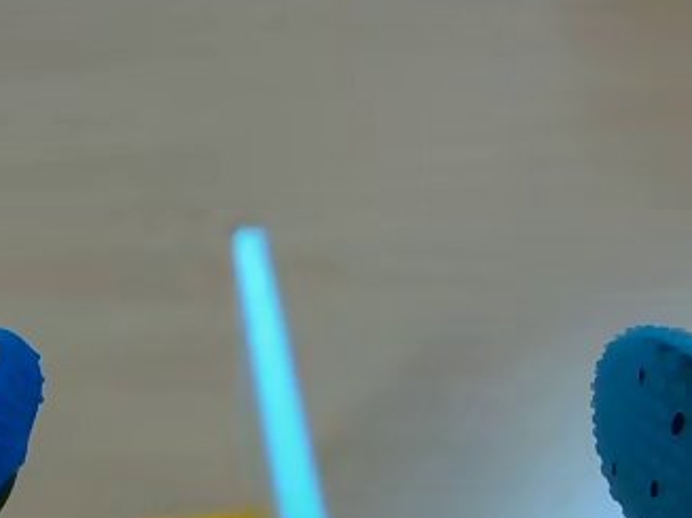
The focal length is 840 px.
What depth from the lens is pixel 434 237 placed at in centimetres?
29.8

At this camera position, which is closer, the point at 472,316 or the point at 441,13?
the point at 472,316

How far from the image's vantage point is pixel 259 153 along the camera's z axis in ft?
1.08

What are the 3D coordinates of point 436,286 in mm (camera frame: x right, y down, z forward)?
(29, 10, 281)

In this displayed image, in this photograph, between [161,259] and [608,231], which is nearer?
[161,259]

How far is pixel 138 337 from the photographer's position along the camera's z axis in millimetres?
259

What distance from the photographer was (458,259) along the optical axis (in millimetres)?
292

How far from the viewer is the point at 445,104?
0.36m

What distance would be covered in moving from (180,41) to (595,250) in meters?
0.21

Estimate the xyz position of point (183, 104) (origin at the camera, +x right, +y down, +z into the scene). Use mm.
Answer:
(-69, -65, 350)

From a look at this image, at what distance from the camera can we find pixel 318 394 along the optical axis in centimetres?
24.7

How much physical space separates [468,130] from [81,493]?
21.0 centimetres

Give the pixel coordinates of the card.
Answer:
(288,461)

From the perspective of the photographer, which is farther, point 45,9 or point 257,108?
point 45,9

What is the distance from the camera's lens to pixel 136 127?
1.108ft

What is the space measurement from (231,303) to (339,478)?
0.240 feet

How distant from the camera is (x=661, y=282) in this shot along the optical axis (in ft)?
0.95

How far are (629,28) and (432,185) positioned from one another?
6.02 inches
